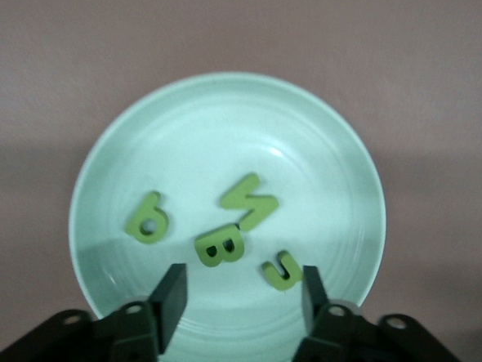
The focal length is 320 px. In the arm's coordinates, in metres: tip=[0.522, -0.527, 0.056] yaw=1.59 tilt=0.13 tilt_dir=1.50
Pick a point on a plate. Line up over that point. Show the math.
Plate: pixel (206, 132)
Going straight down, the gripper lands at: (239, 255)
Error right in the image: about -0.018 m
Error up in the image: about 0.082 m
Image right, in the arm's axes = (cos(yaw), sin(yaw)) = (cos(1.59), sin(1.59)) = (-0.019, 1.000)
Image up, in the arm's axes = (-sin(yaw), cos(yaw)) = (-1.000, -0.019)
Move = error right * image right + error up * image up = -0.018 * (-0.019, 1.000) + 0.082 * (-1.000, -0.019) = (-0.082, -0.020) m
Target = tip + move = (0.522, -0.527) + (-0.082, -0.020) = (0.440, -0.547) m
Length of the move = sqrt((-0.082)^2 + (-0.020)^2) = 0.084 m
Lined up before the move (within 0.02 m)? 0.084 >= 0.02, so no
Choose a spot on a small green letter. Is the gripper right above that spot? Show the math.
Small green letter: pixel (148, 225)
Going straight down, the gripper lands at: (239, 255)
Error right in the image: about -0.059 m
Error up in the image: about 0.022 m
Image right, in the arm's axes = (cos(yaw), sin(yaw)) = (cos(1.59), sin(1.59)) = (-0.019, 1.000)
Image up, in the arm's axes = (-sin(yaw), cos(yaw)) = (-1.000, -0.019)
Move = error right * image right + error up * image up = -0.059 * (-0.019, 1.000) + 0.022 * (-1.000, -0.019) = (-0.021, -0.059) m
Target = tip + move = (0.522, -0.527) + (-0.021, -0.059) = (0.501, -0.586) m
Length of the move = sqrt((-0.021)^2 + (-0.059)^2) = 0.063 m
Lined up (within 0.02 m)? 0.063 >= 0.02, so no
